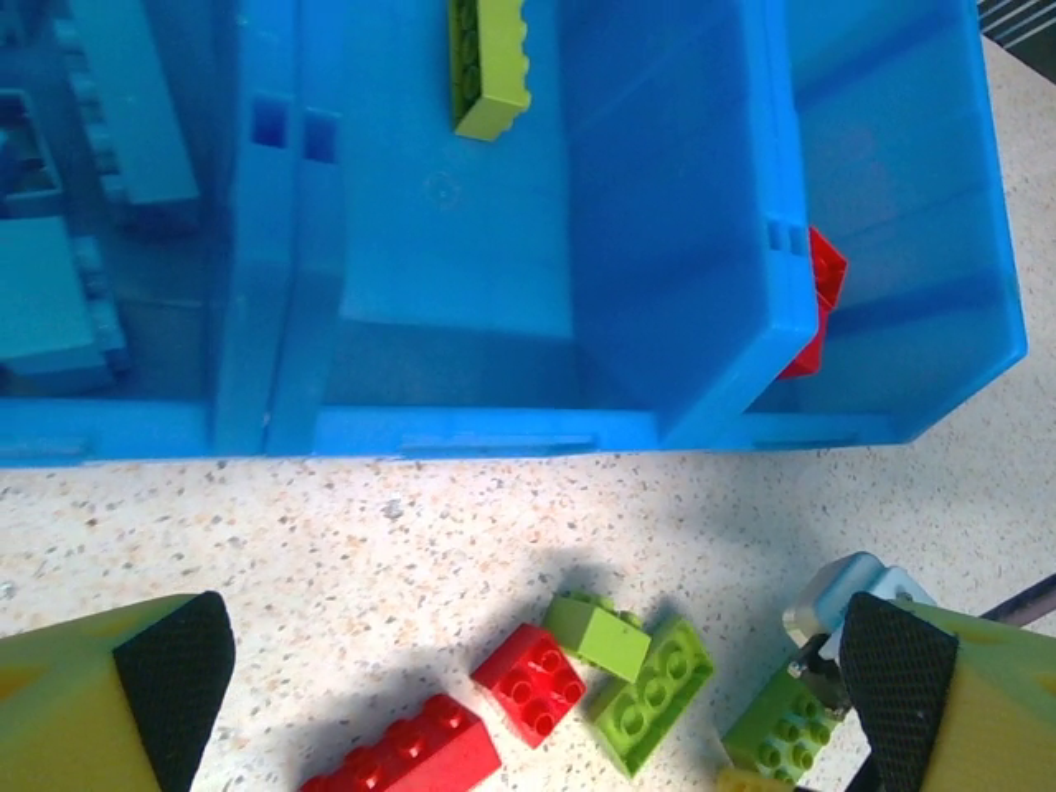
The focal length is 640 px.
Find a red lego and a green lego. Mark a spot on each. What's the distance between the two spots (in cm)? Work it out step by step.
Red lego: pixel (532, 680), depth: about 24.5 cm
Green lego: pixel (490, 68), depth: about 25.7 cm
Offset across the image: about 24.1 cm
Depth offset = 25.7 - 24.5 = 1.2 cm
Straight-line distance = sqrt(offset across the image^2 + depth offset^2) = sqrt(24.1^2 + 1.2^2) = 24.1 cm
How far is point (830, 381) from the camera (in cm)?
35.0
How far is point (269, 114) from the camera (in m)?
0.132
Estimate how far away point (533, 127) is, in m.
0.301
